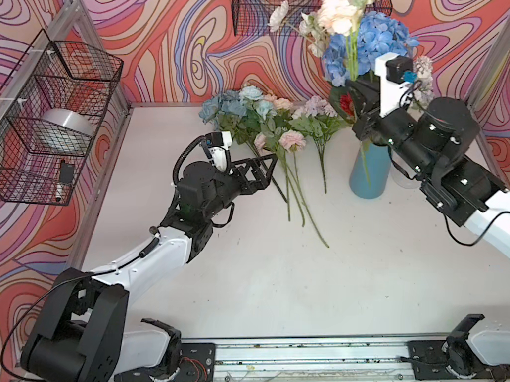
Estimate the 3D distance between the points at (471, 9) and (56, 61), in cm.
110.3
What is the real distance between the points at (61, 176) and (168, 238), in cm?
30.5
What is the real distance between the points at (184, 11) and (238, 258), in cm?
69.2
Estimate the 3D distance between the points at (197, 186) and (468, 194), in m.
0.42
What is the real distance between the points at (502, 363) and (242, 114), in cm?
83.9
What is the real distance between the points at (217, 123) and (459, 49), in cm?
79.1
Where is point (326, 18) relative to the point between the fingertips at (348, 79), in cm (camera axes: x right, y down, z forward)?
-4.9, -8.3, -7.9
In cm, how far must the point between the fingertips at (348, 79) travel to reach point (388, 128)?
12.6
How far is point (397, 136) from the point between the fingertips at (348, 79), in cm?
14.6
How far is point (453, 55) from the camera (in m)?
1.16
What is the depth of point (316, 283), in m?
0.86
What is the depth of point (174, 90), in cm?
123.7
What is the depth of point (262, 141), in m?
1.07
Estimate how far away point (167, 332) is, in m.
0.64
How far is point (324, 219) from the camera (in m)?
0.97
